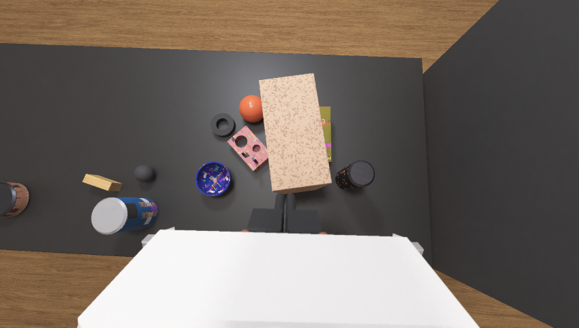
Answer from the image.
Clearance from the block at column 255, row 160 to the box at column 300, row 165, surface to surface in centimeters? 0.6
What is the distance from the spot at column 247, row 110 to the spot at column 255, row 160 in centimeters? 12.5
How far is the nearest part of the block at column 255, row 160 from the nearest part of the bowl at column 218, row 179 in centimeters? 4.1
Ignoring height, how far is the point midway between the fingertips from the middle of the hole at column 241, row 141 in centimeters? 19.3
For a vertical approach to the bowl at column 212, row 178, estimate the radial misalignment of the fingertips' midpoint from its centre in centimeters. 19.1
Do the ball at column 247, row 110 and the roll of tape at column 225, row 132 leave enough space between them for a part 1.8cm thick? yes
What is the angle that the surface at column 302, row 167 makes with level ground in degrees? 0
